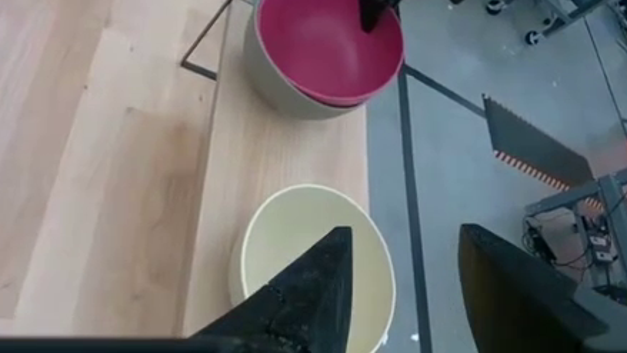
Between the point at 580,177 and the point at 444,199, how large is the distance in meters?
1.807

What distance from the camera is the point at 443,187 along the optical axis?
7.686ft

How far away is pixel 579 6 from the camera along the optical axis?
13.049ft

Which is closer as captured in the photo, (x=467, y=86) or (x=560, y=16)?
(x=467, y=86)

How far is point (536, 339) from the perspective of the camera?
0.218ft

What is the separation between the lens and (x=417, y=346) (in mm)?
1831

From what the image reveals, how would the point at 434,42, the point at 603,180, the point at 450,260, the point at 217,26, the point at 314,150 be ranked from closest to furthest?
the point at 314,150 → the point at 217,26 → the point at 450,260 → the point at 603,180 → the point at 434,42

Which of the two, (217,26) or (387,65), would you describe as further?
(217,26)

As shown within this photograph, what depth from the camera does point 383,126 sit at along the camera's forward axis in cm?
224.1

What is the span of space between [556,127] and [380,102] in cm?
200.4

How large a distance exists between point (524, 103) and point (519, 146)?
497 mm

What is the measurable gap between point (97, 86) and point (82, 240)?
184 mm

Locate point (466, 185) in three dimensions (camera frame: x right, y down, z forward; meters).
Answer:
(0.843, 0.047, 2.478)

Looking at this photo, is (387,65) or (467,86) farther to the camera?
(467,86)

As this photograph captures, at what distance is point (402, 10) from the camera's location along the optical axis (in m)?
2.787

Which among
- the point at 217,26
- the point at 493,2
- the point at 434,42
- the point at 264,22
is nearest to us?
the point at 264,22

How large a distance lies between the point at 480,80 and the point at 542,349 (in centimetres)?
324.6

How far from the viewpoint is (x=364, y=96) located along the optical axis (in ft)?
1.487

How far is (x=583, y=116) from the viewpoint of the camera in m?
3.974

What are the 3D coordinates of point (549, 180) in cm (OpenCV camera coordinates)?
(164.8, 3.1, 308.8)

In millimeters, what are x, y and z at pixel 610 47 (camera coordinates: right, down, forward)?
(3702, -1602, 5376)

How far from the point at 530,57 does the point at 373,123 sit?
2302 mm

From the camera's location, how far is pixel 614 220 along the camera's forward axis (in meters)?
2.294
